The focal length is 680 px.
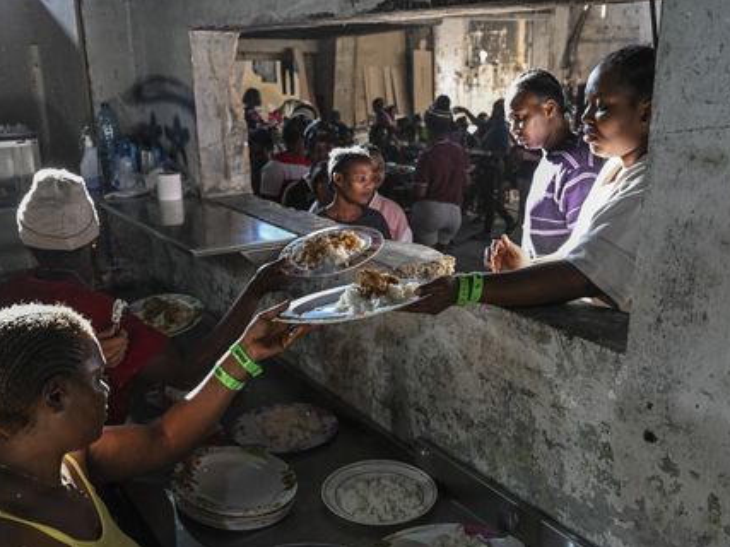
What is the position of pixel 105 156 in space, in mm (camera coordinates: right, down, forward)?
(-2002, -904, 5331)

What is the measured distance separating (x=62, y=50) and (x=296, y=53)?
10.8 m

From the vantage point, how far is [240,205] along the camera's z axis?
4.50m

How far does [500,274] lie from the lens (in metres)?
2.03

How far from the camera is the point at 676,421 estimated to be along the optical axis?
5.56ft

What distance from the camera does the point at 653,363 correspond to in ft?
5.62

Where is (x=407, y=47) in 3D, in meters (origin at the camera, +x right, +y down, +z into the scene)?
(1.03, -5.40, 16.15)

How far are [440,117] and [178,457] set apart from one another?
6587 millimetres

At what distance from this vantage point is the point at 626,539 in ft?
6.33

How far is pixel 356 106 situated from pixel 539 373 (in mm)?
14506

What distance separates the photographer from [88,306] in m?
2.46

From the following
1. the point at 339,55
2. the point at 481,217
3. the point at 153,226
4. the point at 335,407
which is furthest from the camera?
the point at 339,55

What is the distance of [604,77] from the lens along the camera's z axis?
222 centimetres

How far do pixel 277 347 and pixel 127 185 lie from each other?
3.54 metres

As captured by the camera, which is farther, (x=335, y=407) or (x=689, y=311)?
(x=335, y=407)

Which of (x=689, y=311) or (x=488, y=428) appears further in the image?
(x=488, y=428)

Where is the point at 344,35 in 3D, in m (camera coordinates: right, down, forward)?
(-0.44, -5.18, 14.79)

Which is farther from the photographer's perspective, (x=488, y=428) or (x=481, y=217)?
(x=481, y=217)

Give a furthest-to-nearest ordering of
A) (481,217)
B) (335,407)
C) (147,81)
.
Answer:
(481,217)
(147,81)
(335,407)

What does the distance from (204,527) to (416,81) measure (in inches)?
589

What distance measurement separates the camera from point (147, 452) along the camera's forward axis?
2.12 m

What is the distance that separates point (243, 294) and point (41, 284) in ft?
2.53

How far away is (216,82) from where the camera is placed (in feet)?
14.9
